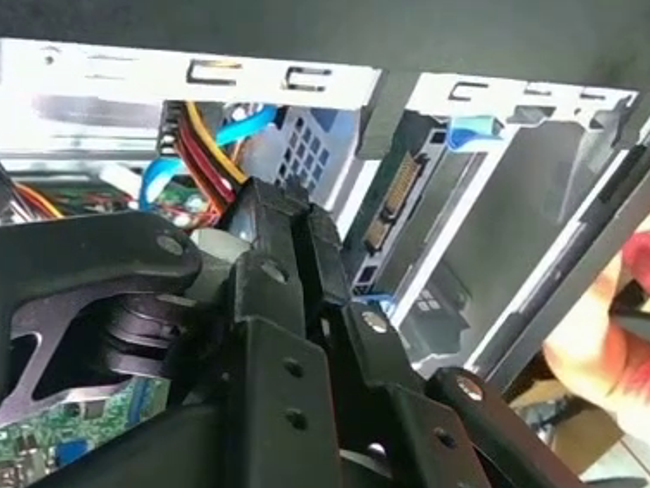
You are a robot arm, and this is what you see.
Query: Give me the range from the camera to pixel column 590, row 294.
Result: ~57.3 centimeters
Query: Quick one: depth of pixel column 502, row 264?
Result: ~29.8 centimeters
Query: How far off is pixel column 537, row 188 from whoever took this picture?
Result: ~27.7 centimeters
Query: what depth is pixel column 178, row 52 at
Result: ~12.5 centimeters
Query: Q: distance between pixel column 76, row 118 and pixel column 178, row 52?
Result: ~21.5 centimeters
